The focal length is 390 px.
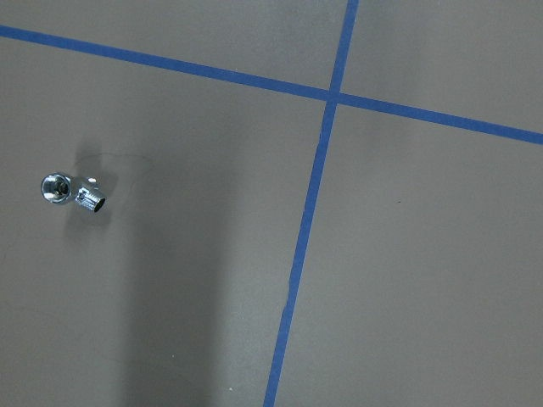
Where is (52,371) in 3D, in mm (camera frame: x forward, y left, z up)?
(380, 214, -166)

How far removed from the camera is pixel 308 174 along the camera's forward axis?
0.372 metres

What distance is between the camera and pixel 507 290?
1.238ft

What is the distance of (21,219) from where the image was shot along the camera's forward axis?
373 mm

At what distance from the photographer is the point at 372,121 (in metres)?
0.369

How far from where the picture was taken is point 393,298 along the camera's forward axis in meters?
0.377

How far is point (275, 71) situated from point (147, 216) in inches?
7.21

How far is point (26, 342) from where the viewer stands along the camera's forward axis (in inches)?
14.90

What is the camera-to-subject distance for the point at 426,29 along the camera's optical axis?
14.38 inches

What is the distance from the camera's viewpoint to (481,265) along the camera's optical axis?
0.376m

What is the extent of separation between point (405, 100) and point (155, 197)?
253 mm

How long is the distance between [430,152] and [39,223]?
0.379 metres

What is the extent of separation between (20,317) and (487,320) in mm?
452

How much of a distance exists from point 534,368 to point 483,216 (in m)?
0.159

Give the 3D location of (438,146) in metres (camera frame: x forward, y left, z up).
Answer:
(0.370, -0.158, 0.053)

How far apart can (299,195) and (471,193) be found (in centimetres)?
16.4

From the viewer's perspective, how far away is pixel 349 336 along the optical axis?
0.379 metres

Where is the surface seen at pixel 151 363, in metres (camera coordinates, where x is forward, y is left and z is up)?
(0.380, 0.117, -0.157)
